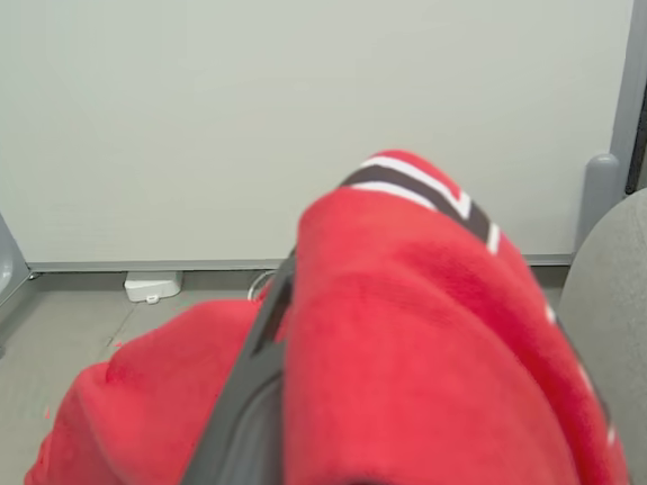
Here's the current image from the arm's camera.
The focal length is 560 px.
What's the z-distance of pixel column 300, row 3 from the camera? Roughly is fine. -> 66 centimeters
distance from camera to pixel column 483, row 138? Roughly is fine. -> 72 centimeters
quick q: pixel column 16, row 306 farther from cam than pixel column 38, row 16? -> Yes
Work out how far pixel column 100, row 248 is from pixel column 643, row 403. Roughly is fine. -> 84 centimeters
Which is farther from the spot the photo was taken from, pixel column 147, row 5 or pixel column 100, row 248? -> Pixel column 100, row 248
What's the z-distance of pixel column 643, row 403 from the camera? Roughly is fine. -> 33 centimeters
